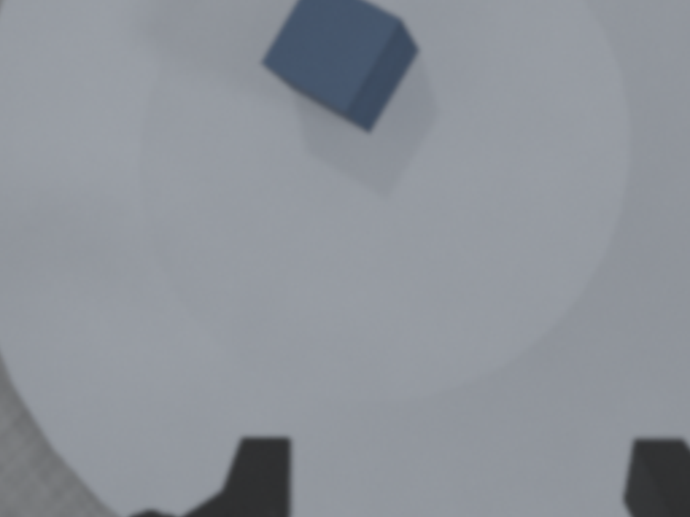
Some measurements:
distance from camera to the block at column 340, row 52? Use inches. Number only. -> 8.6
distance from camera to pixel column 179, row 149? Use inches. Number only. -> 10.1
distance from camera to the plate at column 499, row 197? Use inches. Number only. -> 9.2
distance from camera to pixel column 489, row 383? Use inches. Number only. -> 9.1
distance from camera to pixel column 176, row 354? Use inches. Number only. -> 9.8
distance from camera to pixel column 516, row 311? Use inches. Number only. -> 9.1
